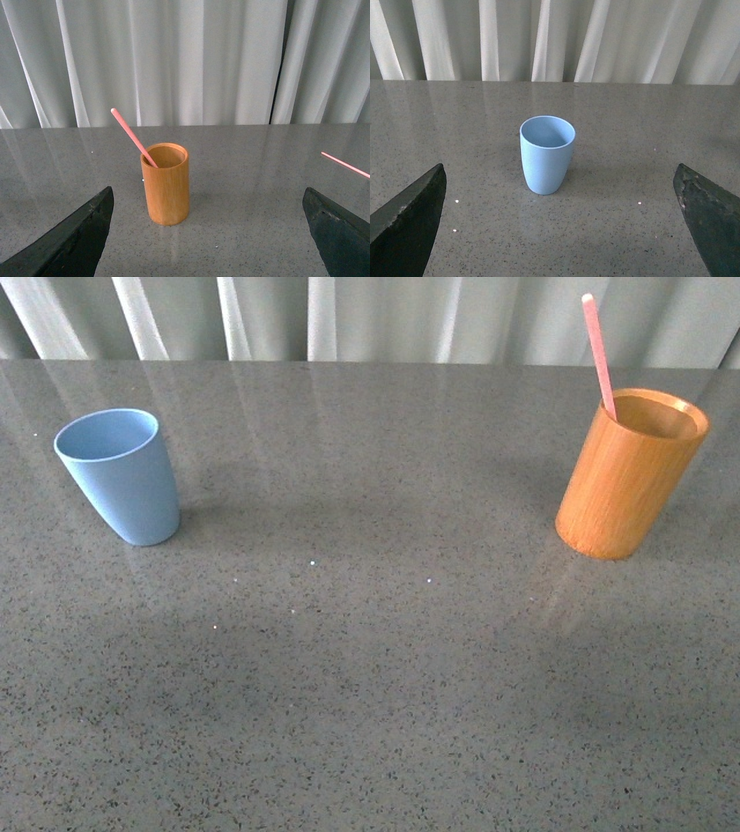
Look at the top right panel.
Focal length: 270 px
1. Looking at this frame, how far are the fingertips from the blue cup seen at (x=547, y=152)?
approximately 25.6 centimeters
